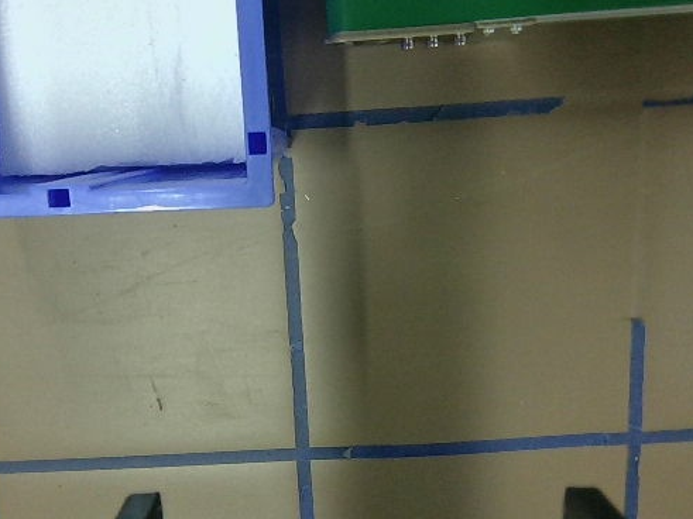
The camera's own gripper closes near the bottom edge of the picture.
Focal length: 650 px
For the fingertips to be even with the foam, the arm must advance 25.6cm.
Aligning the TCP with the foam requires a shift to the left.
